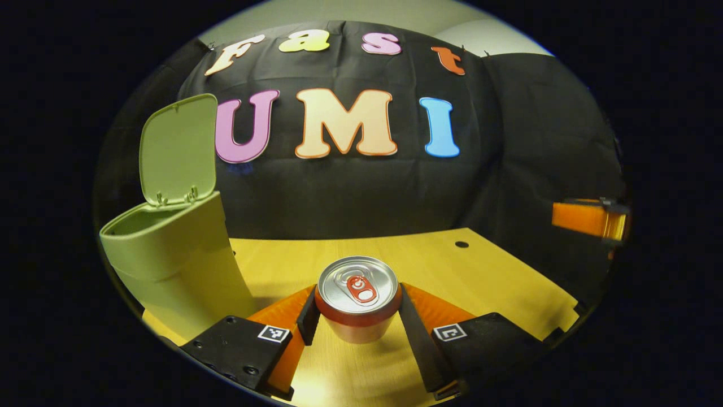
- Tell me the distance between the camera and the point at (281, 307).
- about 3.7 in
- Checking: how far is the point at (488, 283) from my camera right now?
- about 13.7 in
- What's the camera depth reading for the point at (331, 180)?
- about 24.3 in
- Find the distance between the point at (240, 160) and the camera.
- about 21.2 in
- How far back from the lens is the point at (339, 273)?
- about 4.7 in
